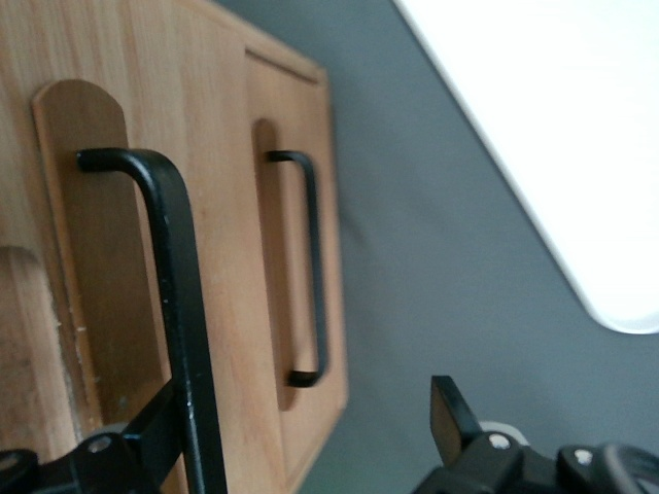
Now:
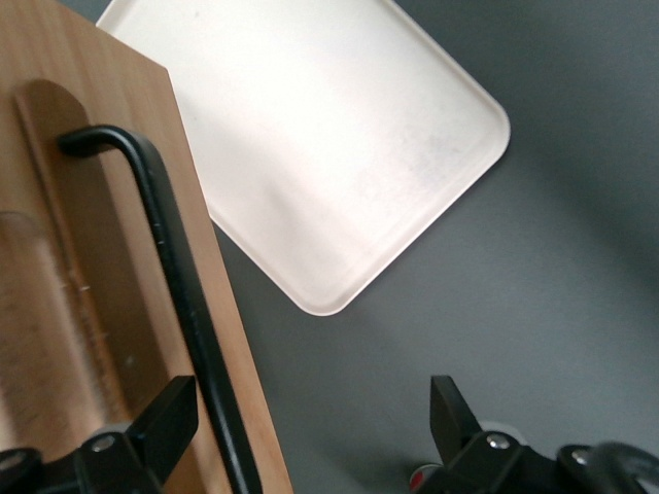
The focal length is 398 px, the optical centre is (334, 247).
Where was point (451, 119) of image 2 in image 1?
out of view
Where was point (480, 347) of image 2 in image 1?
out of view
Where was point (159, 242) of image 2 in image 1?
moved
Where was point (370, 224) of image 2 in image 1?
out of view
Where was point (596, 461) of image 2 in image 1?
on the gripper
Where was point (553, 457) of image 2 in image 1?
on the gripper
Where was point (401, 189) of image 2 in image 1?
out of view
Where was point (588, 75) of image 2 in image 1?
out of view
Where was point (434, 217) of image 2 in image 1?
out of view
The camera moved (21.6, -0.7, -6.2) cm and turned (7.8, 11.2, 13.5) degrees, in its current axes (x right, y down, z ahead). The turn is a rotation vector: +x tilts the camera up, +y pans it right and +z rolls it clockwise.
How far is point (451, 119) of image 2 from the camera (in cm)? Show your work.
In image 1: out of view, so can't triangulate
Depth by eye ≈ 37.5 cm
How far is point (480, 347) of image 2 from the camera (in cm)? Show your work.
In image 1: out of view, so can't triangulate
Depth by eye ≈ 39.9 cm
